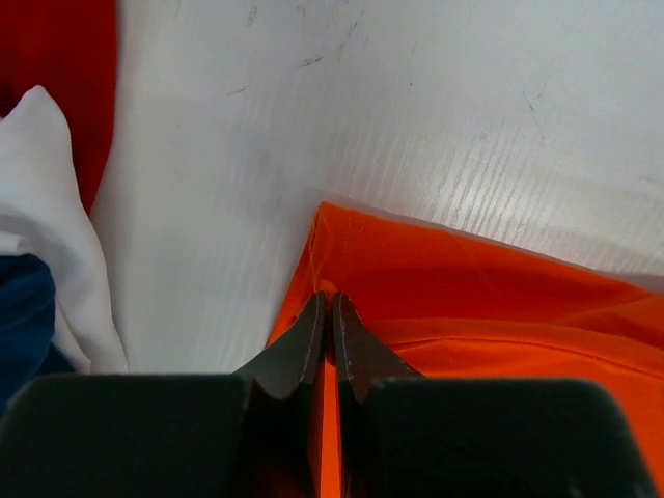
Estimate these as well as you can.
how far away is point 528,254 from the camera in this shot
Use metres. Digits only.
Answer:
0.176
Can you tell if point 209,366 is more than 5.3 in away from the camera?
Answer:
Yes.
